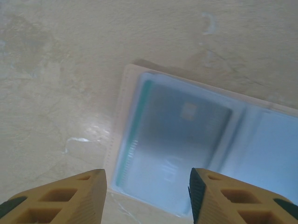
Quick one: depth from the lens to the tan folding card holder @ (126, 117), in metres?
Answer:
0.144 metres
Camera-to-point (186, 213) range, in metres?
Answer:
0.144 metres
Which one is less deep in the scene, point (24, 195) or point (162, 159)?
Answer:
point (24, 195)
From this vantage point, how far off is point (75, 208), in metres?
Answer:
0.058 metres
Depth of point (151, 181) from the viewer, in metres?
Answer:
0.144 metres
